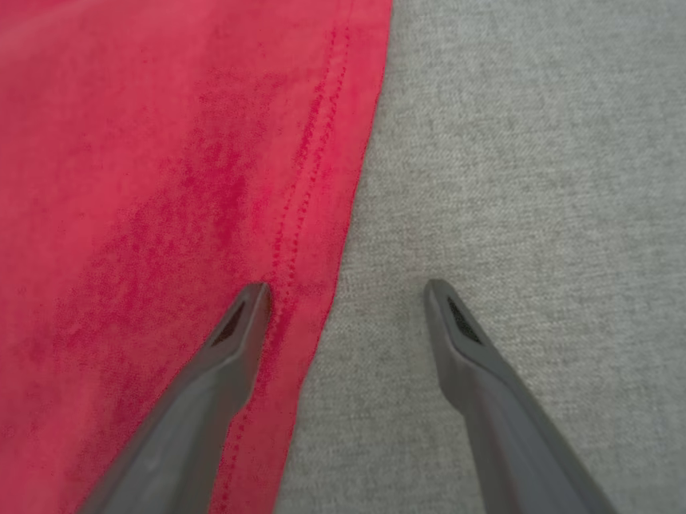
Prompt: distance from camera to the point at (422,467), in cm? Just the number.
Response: 9.2

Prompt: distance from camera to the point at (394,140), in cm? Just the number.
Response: 10.7

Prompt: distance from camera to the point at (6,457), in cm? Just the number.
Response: 9.7

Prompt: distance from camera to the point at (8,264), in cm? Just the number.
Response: 10.4

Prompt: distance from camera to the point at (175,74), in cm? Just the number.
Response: 11.1

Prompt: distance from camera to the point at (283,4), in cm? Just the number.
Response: 11.5

